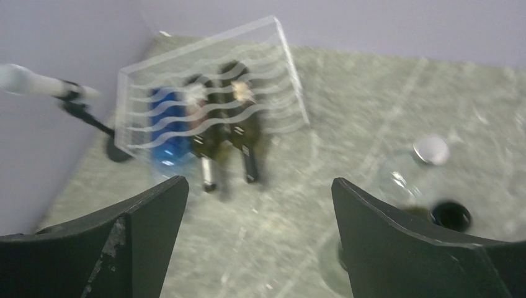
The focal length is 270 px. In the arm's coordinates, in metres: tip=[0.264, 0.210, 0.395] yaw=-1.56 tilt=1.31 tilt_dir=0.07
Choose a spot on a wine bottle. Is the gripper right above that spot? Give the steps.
Wine bottle: at (244, 130)
Spot straight below the gripper: (312, 245)
Error right in the image ≈ -0.123 m
Error up in the image ≈ 0.228 m
Image right, in the arm's axes = (cos(yaw), sin(yaw)) = (cos(-1.56), sin(-1.56)) = (0.011, -1.000)
Image up, in the arm's axes = (-sin(yaw), cos(yaw)) = (1.000, 0.011)
Move = error right × image right + error up × image up = -0.123 × (0.011, -1.000) + 0.228 × (1.000, 0.011) = (0.227, 0.126) m
Goal = tip + move = (0.264, 0.210) + (0.227, 0.126) = (0.491, 0.336) m
Length of the move = √(0.227² + 0.126²) = 0.260 m
Lined up (within 0.02 m)? 0.260 ≥ 0.02, so no
